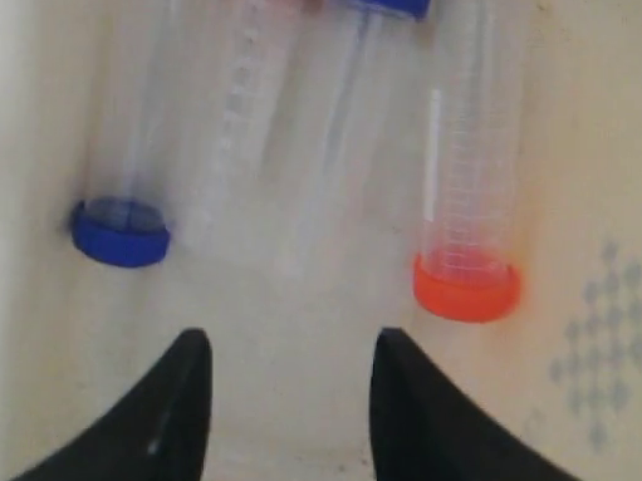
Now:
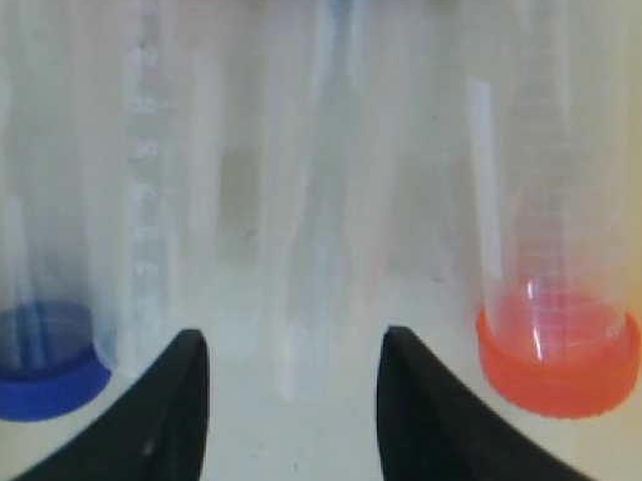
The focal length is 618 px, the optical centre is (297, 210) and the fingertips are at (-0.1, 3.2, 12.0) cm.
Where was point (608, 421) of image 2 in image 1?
[488, 330]
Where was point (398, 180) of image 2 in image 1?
[380, 152]
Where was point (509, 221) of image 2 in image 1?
[442, 187]
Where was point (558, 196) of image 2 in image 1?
[474, 175]
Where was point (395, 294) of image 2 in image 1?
[364, 234]
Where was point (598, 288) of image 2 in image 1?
[490, 239]
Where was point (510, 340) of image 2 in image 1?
[432, 265]
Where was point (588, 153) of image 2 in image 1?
[495, 152]
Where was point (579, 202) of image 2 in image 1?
[486, 181]
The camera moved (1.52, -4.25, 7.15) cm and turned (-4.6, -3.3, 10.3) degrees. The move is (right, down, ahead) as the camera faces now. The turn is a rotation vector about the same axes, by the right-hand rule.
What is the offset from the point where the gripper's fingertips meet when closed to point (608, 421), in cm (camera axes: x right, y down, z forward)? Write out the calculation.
Match in image 1: (488, 330)
Lens distortion: small
Without the rotation = (488, 330) rotated by (4.6, 3.3, -10.3) degrees = (540, 242)
Shift in y = 242 - 421 = -179 px
Pixels from centre = 242 - 210 = 32 px
Depth = (focal length * move down - pixels from centre * move ahead) / shift = (618 * (-4.25) - 32 * 7.15) / (-179) = (-2626.5 - 228.8) / (-179) = -2855.3 / (-179) = 16.0 cm
Right of the camera = (x - centre x) * depth / focal length = (608 - 297) * 16.0 / 618 = 8.1 cm
Down from the camera = (y - centre y) * depth / focal length = (421 - 210) * 16.0 / 618 = 5.5 cm
Offset = (right, down, depth) - fingertips = (8.1, 5.5, 16.0) - (-0.1, 3.2, 12.0) = (8.2, 2.3, 4.0) cm
Would closing now pinch that exact spot? no
